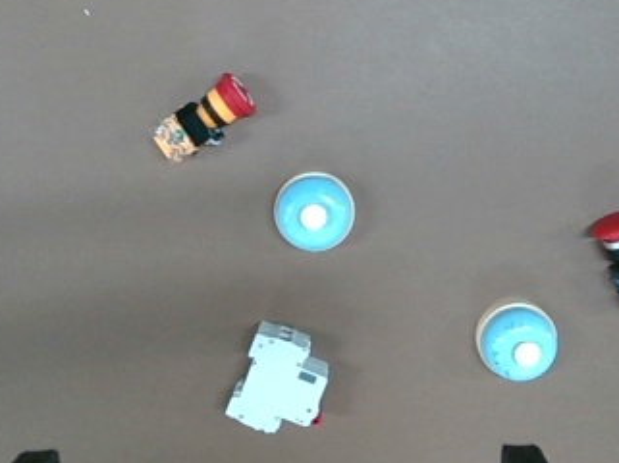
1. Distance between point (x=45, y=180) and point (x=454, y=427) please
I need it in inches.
15.6
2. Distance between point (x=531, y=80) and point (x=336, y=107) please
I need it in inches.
6.1
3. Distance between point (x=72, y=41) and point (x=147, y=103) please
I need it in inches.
3.0
